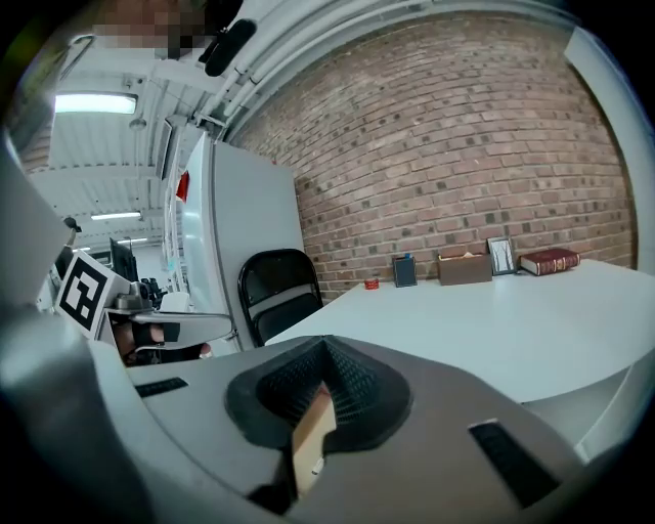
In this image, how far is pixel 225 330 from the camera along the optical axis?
5.61 inches

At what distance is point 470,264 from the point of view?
0.445 meters

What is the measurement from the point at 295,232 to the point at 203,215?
1.594 ft

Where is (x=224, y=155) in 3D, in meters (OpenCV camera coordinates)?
(-0.450, -0.452, 0.526)

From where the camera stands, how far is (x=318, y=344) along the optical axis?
96 millimetres

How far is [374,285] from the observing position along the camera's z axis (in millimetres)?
664

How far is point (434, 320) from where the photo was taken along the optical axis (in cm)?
30.7

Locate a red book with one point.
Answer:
(551, 261)

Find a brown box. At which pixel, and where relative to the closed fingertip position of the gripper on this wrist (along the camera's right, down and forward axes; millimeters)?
(464,269), offset (502, -14, 352)

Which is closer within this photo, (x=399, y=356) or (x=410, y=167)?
(x=399, y=356)

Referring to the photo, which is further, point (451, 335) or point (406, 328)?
point (406, 328)

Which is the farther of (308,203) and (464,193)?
(308,203)

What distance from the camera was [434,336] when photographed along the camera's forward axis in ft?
0.831

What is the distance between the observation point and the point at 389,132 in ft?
2.058

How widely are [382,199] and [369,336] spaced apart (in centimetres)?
63.4

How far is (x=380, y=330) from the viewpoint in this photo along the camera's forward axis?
331mm

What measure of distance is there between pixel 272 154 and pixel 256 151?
0.289m

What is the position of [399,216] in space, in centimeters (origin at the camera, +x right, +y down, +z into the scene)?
(33.6, -19.9, 67.9)

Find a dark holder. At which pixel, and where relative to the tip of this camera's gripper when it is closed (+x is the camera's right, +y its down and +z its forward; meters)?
(406, 271), offset (0.330, 0.000, 0.489)

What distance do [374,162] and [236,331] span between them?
98.4 centimetres
